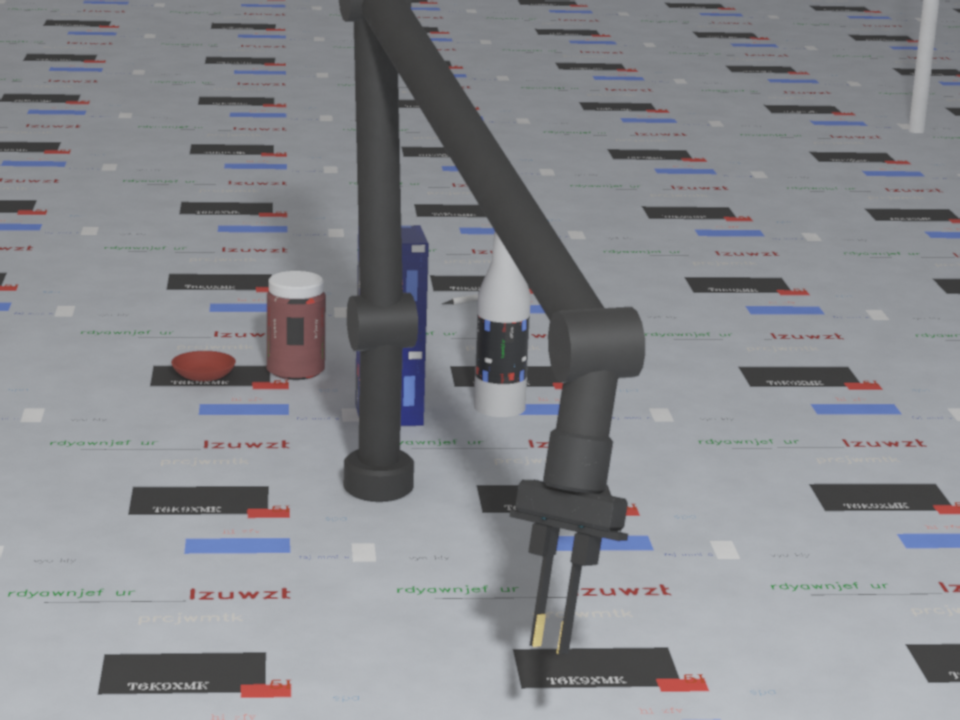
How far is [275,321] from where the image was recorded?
2.36 meters

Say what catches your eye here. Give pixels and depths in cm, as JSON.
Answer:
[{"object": "bottle", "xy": [502, 338], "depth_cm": 226.9}, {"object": "jar", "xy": [295, 325], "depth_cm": 235.8}]

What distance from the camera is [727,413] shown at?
2338 millimetres

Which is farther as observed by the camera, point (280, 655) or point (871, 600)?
point (871, 600)

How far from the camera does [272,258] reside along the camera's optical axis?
111.52 inches

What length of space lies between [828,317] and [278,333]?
76.9 cm

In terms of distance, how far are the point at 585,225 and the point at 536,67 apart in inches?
44.56

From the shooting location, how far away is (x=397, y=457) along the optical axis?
2077mm

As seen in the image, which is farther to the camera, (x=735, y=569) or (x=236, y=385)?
(x=236, y=385)

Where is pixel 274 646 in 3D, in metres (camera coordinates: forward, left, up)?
(1.773, 0.182, -0.253)

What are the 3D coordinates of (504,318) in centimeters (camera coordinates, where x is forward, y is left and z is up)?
(226.1, -2.8, 4.7)

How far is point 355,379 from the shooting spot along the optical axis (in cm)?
230.9

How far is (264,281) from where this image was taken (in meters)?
2.73

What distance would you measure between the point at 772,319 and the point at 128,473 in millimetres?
951

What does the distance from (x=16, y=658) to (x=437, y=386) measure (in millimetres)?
772

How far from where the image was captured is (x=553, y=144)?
3.51 metres

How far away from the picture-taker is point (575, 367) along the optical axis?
5.054ft

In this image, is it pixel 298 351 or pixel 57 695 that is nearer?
pixel 57 695
